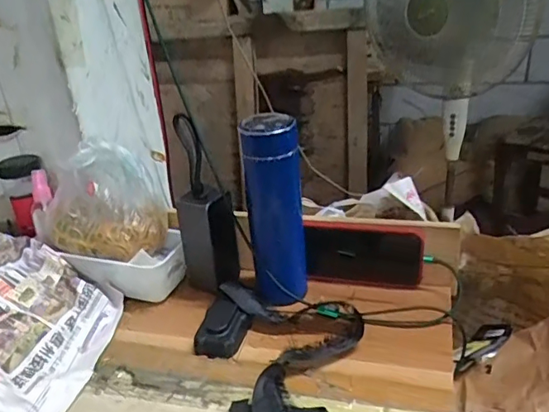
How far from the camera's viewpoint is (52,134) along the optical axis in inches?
27.38

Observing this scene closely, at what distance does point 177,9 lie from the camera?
1862 millimetres

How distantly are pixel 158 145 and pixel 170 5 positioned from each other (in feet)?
3.854

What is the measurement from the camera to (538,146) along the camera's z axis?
135.4cm

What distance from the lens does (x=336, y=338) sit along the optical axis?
58.4cm

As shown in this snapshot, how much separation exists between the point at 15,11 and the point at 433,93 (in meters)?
0.775

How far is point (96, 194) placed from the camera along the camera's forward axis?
2.165 ft

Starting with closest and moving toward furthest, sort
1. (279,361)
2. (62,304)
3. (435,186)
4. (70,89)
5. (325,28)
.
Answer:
(279,361)
(62,304)
(70,89)
(325,28)
(435,186)

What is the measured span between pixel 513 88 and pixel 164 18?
1.211 m

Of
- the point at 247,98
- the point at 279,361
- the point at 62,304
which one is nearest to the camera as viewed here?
the point at 279,361

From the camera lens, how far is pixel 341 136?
1825 mm

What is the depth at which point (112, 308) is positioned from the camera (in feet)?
2.138

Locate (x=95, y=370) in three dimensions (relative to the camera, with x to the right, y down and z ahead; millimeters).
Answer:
(-193, 177, 569)

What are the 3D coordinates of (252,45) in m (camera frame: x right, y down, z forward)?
(-0.078, -0.571, 1.887)

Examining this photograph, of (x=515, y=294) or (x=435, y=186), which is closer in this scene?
(x=515, y=294)

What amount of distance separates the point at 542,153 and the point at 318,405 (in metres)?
1.091

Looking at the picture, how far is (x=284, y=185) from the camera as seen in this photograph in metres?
0.601

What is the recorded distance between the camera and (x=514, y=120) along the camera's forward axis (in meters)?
1.668

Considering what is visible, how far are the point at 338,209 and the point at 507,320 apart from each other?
42.7 centimetres

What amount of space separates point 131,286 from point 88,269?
0.190 ft

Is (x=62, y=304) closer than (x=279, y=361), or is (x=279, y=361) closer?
(x=279, y=361)

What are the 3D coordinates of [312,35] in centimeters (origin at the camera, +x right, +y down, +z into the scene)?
(11.1, -50.5, 156.3)
